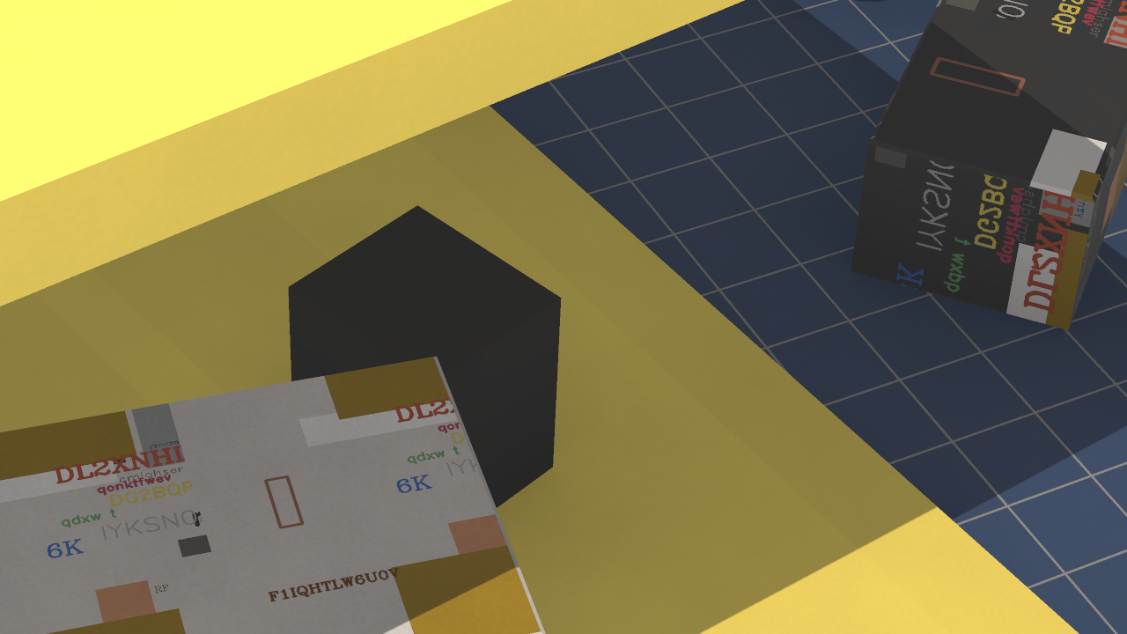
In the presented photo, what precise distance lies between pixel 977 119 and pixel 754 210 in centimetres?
5.9

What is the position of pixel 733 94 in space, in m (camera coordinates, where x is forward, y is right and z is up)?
(0.689, 0.040, 0.052)

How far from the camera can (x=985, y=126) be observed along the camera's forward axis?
0.623m

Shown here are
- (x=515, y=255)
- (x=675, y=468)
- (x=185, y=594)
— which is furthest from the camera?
(x=515, y=255)

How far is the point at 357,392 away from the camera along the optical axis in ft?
1.565

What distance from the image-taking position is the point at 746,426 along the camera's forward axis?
0.587 m

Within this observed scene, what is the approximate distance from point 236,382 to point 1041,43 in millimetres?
194

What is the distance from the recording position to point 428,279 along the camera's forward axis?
549mm

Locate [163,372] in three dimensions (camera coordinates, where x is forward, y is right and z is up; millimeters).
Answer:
(593, -81, -11)

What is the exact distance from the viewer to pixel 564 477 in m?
0.574

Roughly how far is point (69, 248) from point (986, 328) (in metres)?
0.369

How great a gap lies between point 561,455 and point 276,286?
7.7 centimetres

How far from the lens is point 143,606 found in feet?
1.446

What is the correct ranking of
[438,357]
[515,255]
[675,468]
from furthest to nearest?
[515,255] > [675,468] > [438,357]

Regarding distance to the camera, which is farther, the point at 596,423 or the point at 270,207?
the point at 270,207

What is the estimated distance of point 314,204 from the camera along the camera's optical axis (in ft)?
2.079

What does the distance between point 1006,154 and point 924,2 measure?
4.42 inches

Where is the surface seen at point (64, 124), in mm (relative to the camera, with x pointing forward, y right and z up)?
(290, -49, 19)

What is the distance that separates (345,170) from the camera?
0.643 m

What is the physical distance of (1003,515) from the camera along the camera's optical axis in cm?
58.9

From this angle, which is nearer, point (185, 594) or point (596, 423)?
point (185, 594)

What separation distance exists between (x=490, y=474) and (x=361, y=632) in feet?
0.404

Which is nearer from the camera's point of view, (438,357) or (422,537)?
(422,537)
